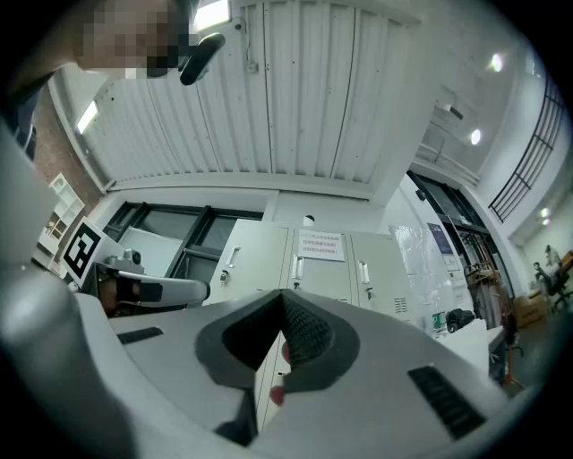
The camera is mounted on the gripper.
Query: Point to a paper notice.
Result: <320, 245>
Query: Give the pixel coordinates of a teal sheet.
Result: Teal sheet not visible
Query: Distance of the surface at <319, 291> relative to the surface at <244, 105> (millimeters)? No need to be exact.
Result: 1625 mm
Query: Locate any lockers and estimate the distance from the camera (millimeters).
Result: <322, 270>, 546 mm
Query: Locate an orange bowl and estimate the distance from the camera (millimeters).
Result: Orange bowl not found
